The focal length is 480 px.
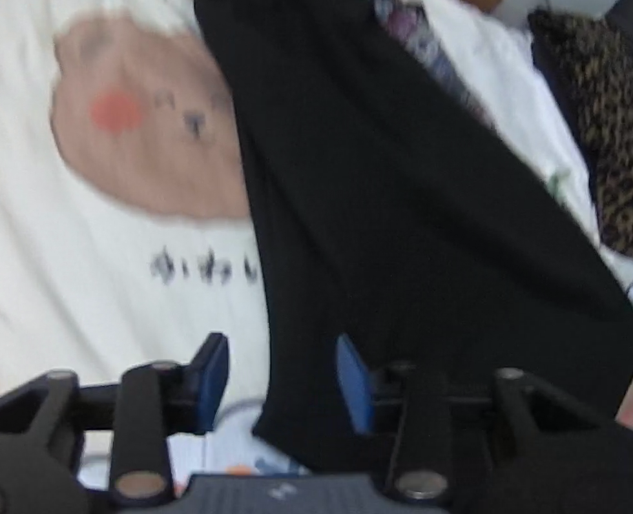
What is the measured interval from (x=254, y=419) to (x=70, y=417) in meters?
0.199

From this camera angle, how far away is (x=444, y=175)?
1.267 feet

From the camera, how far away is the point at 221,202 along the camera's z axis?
31.0 centimetres

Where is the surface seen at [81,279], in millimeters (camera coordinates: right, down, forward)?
(-139, 15, 258)

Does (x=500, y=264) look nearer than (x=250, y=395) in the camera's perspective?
No

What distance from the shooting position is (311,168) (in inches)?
12.90

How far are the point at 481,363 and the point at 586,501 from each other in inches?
11.43

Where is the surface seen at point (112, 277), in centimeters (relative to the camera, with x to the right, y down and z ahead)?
(-12.2, 1.4, 26.6)

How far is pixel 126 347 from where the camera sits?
0.255 meters

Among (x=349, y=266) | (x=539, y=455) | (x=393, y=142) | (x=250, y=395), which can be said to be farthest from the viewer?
(x=393, y=142)

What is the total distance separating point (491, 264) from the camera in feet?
1.219

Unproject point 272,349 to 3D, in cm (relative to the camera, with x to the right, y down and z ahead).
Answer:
(-2.5, 5.4, 27.5)

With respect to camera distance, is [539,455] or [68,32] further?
[68,32]

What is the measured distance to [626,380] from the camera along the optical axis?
0.386 m

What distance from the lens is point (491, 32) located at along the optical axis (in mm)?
514

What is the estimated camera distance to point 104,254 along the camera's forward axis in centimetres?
27.0

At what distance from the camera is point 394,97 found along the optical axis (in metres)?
0.390

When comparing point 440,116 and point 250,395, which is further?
point 440,116

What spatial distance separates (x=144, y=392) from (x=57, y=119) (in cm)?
27.7

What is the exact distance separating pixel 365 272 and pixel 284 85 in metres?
0.152

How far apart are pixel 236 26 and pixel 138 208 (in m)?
0.170

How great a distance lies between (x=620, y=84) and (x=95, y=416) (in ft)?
2.015

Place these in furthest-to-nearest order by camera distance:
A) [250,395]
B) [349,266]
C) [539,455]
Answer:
[349,266], [250,395], [539,455]
